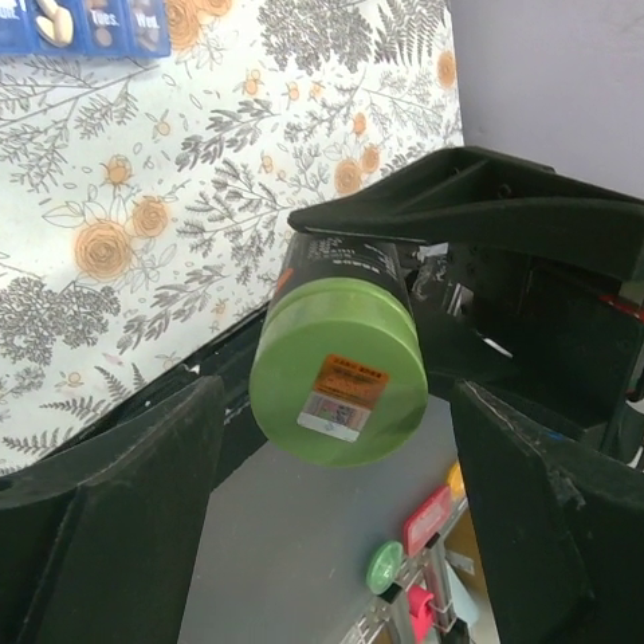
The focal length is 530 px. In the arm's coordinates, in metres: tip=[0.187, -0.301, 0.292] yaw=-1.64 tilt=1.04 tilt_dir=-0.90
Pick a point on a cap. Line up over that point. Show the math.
Cap: pixel (338, 376)
Spot straight below the gripper: (337, 390)
Offset right in the image ≈ -0.002 m
Offset up in the image ≈ 0.006 m
Image right, in the arm's axes = (cos(yaw), sin(yaw)) = (cos(-1.64), sin(-1.64)) = (-0.069, -0.998)
Image up, in the arm's axes = (-sin(yaw), cos(yaw)) = (0.998, -0.069)
Move = offset right × image right + offset up × image up = -0.002 × (-0.069, -0.998) + 0.006 × (0.998, -0.069) = (0.006, 0.002) m
Target = tip + move = (0.187, -0.301) + (0.006, 0.002) = (0.193, -0.299) m
Length of the move = √(0.006² + 0.002²) = 0.006 m
Lined up already (within 0.02 m)? 0.006 < 0.02, so yes
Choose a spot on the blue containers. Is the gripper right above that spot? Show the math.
Blue containers: pixel (65, 23)
Spot straight below the gripper: (337, 390)
Offset right in the image ≈ 0.052 m (measured parallel to the ground, though from here the point appears left of the landing spot)
Offset up in the image ≈ 0.148 m
Image right, in the arm's axes = (cos(yaw), sin(yaw)) = (cos(-1.64), sin(-1.64)) = (-0.069, -0.998)
Image up, in the arm's axes = (-sin(yaw), cos(yaw)) = (0.998, -0.069)
Move = offset right × image right + offset up × image up = 0.052 × (-0.069, -0.998) + 0.148 × (0.998, -0.069) = (0.144, -0.062) m
Target = tip + move = (0.187, -0.301) + (0.144, -0.062) = (0.331, -0.363) m
Length of the move = √(0.144² + (-0.062)²) = 0.157 m
Lined up (within 0.02 m)? 0.157 ≥ 0.02, so no
